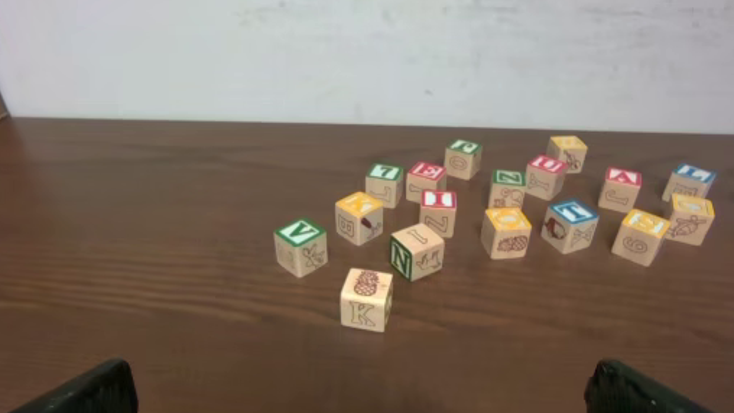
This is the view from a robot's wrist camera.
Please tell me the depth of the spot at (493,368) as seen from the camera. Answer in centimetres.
29.2
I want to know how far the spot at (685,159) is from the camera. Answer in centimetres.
53.6
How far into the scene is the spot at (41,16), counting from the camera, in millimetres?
583
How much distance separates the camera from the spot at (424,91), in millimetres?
596
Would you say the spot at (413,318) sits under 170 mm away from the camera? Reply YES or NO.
NO.
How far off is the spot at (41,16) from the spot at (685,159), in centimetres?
79.3
